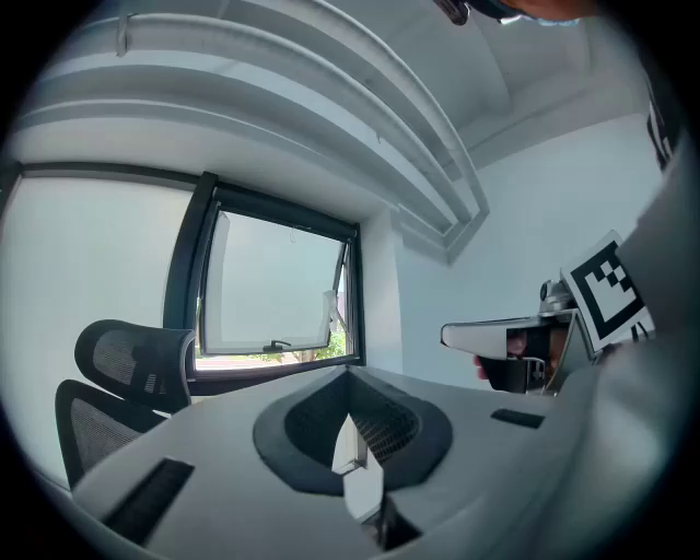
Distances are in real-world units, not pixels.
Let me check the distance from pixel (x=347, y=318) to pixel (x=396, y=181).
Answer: 96.9 centimetres.
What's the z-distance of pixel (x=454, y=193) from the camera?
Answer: 105.4 centimetres.
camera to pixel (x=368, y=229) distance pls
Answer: 103.7 centimetres.
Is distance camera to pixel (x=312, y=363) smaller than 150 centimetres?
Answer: Yes.
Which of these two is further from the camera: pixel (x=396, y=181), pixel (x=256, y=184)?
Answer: Pixel (x=396, y=181).
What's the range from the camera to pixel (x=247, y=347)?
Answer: 84.2 centimetres.
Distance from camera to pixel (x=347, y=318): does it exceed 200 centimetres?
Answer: No.
